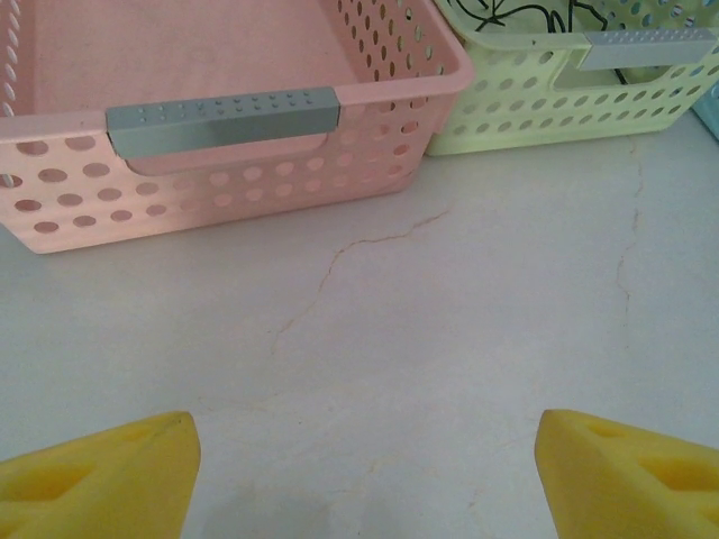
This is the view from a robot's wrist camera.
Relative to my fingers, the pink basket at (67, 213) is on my left.
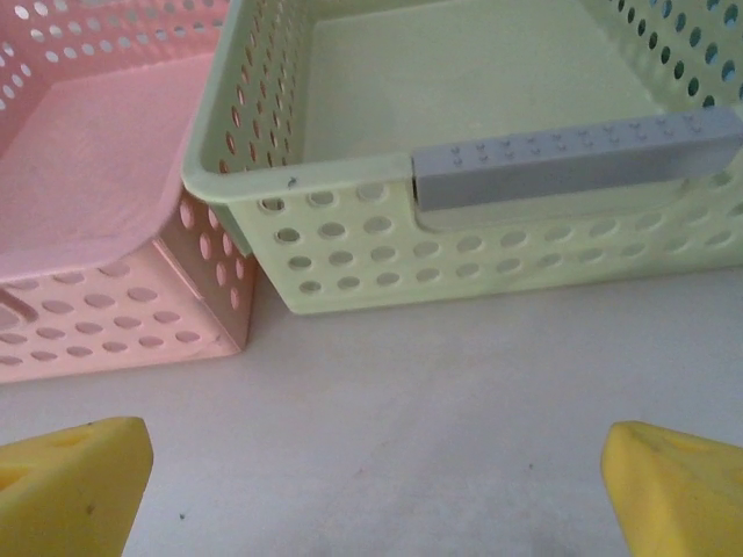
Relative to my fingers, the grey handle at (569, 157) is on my right.
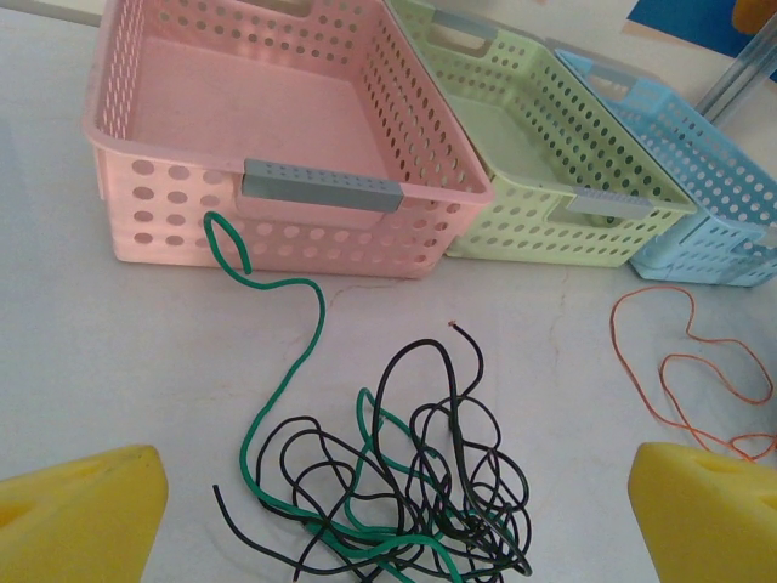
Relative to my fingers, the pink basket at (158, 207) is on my left.
